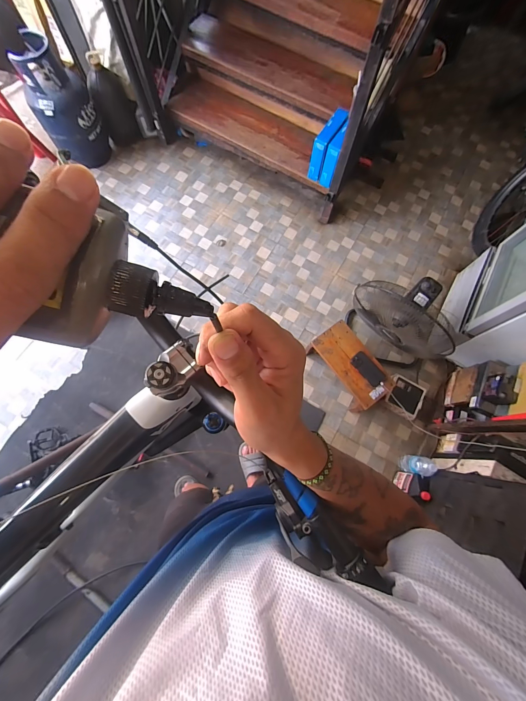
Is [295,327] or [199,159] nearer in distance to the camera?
[295,327]

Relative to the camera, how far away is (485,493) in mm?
945

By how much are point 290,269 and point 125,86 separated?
1.440 m

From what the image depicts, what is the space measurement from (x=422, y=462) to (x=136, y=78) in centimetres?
237.9

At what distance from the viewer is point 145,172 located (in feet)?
6.315

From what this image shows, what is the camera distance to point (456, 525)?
42.09 inches

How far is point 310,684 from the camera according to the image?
0.191m

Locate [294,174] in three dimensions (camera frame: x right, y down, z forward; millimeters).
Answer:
(176, -998, 1677)

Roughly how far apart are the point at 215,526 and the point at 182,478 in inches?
44.17

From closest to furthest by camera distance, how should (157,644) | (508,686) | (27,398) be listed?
(508,686) < (157,644) < (27,398)

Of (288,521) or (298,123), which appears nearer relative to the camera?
(288,521)

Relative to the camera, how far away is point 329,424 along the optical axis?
153.9cm

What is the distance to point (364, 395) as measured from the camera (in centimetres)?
136.3

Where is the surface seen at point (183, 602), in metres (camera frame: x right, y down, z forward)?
(-0.074, 0.234, 0.275)

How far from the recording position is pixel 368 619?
0.218 metres

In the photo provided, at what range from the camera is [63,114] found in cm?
171.4

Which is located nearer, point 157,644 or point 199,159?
point 157,644

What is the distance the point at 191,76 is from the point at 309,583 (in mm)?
2484

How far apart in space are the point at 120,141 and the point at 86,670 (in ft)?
8.115

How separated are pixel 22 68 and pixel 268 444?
2362mm

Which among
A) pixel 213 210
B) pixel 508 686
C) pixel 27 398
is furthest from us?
pixel 213 210

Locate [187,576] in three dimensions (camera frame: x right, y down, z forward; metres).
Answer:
(-0.082, 0.243, 0.319)

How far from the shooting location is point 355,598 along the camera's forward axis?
0.845 ft
